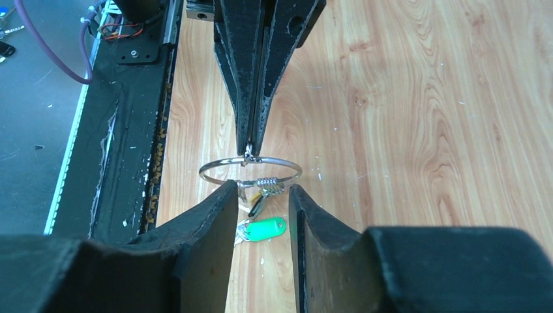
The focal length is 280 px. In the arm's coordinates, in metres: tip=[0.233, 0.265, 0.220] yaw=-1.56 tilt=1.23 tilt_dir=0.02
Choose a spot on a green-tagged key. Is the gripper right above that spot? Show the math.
Green-tagged key: at (267, 228)
Where the gripper would land: (275, 227)
Gap right in the picture ≈ -0.010 m
Gap up in the picture ≈ -0.001 m
Picture right, in the arm's axes = (cos(yaw), sin(yaw)) = (cos(-1.56), sin(-1.56)) = (0.011, -1.000)
Picture up, in the arm's axes = (-sin(yaw), cos(yaw)) = (1.000, 0.011)
Move = gap right × picture right + gap up × picture up = -0.010 × (0.011, -1.000) + (-0.001) × (1.000, 0.011) = (-0.001, 0.010) m
Goal = tip + move = (0.233, 0.265) + (-0.001, 0.010) = (0.232, 0.275) m
Distance to move = √((-0.001)² + 0.010²) = 0.010 m
Lined up (within 0.02 m)? 0.010 < 0.02, so yes
